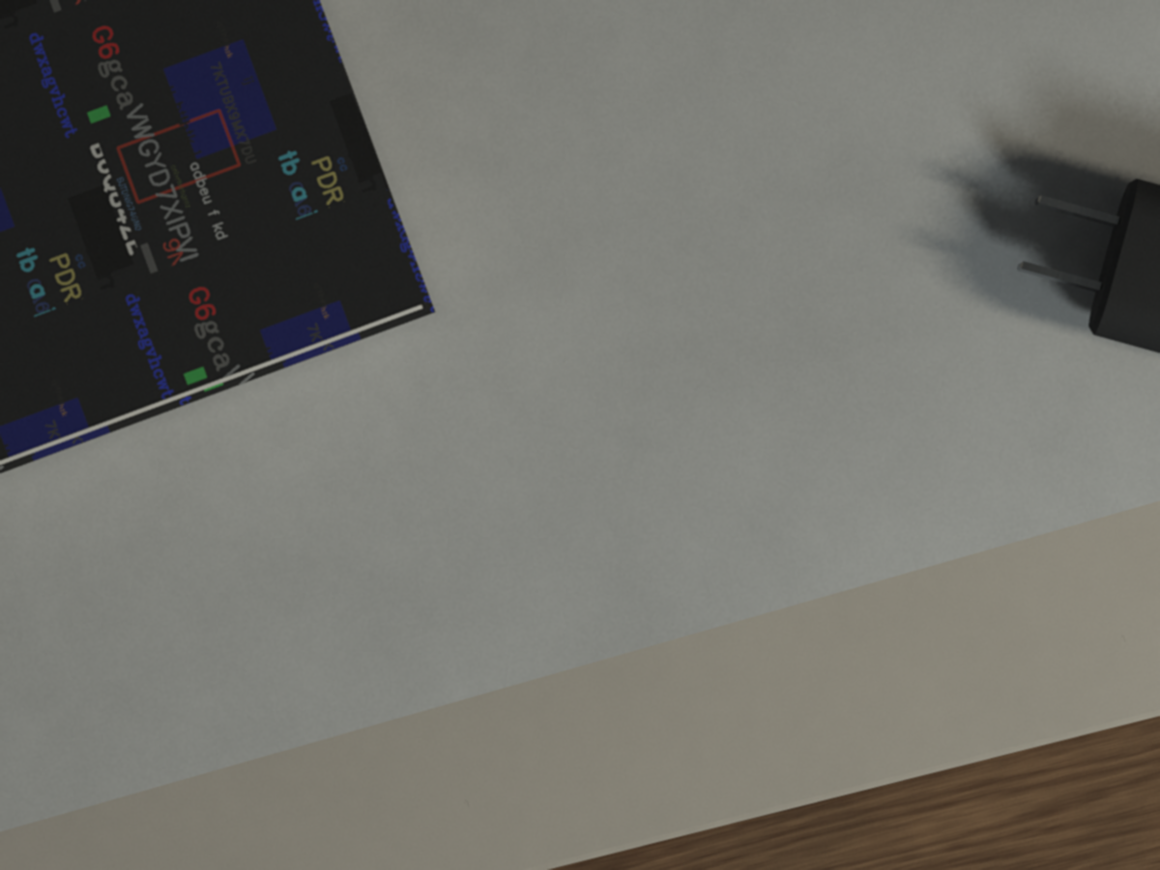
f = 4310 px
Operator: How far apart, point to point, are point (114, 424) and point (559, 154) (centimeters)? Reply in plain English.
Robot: As the crow flies, point (114, 424) to point (559, 154) is 9.8 cm.
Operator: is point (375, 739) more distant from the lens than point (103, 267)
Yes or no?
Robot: yes
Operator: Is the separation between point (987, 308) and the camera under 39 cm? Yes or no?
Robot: no
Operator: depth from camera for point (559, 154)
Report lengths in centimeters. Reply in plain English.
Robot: The camera depth at point (559, 154) is 81.2 cm.
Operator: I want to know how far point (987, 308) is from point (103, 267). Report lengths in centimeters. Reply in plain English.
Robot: Taking depth into account, point (987, 308) and point (103, 267) are 16.7 cm apart.
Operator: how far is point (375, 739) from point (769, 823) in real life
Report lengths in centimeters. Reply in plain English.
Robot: The distance separating point (769, 823) and point (375, 739) is roughly 88.7 cm.
